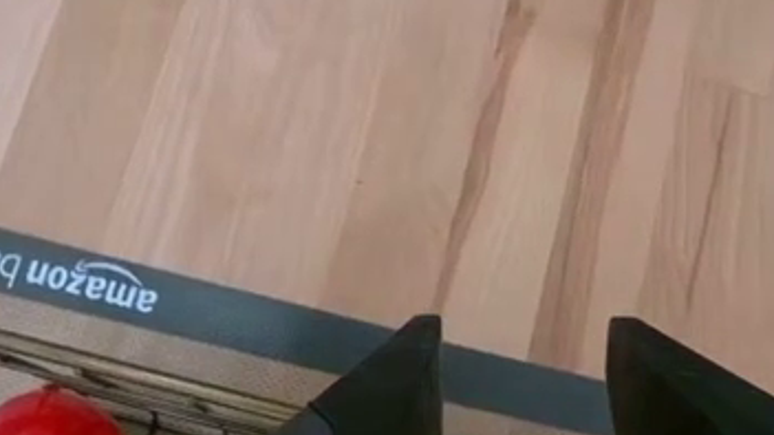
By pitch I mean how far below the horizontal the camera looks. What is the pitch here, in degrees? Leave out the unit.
80
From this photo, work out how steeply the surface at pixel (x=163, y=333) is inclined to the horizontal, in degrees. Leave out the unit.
1
